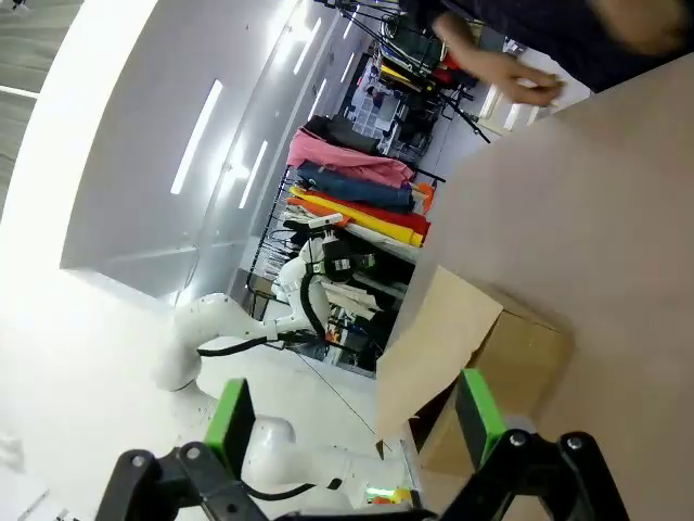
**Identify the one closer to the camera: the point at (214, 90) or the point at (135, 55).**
point at (135, 55)

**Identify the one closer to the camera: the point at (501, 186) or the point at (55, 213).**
point at (501, 186)

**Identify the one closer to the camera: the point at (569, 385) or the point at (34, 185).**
point at (569, 385)

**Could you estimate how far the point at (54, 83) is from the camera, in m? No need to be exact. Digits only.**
1.7

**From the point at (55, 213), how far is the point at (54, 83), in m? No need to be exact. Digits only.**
0.8

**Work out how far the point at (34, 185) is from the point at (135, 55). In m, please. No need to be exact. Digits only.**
1.0

